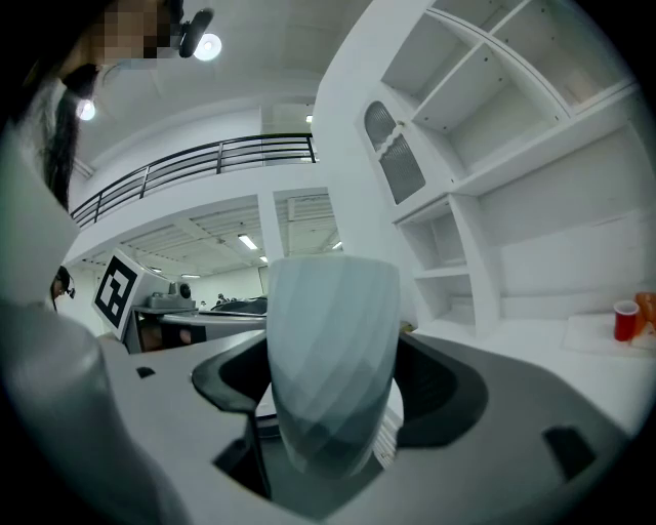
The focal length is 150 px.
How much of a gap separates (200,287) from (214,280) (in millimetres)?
628

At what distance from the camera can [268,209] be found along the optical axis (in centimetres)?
188.2

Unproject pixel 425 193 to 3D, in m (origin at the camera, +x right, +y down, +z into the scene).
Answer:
(0.327, -0.232, 0.461)

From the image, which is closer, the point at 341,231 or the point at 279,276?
the point at 279,276

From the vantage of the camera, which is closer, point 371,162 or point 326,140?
point 371,162

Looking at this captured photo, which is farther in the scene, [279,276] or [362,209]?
[362,209]

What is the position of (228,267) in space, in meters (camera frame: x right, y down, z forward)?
(-3.427, 0.225, 4.598)

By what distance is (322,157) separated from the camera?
6.818 ft

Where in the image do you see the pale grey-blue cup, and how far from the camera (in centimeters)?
(330, 350), 5.8 centimeters

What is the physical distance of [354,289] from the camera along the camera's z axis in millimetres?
60

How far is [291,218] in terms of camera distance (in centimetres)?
316.7

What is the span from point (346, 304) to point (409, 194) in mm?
624

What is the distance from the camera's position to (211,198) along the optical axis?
1702 millimetres

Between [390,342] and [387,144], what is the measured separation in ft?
2.487

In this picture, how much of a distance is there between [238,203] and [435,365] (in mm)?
2514

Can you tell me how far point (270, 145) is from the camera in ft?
7.293

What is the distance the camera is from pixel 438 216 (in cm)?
63.6

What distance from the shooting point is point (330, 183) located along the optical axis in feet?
6.514

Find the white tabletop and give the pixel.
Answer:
(543, 344)
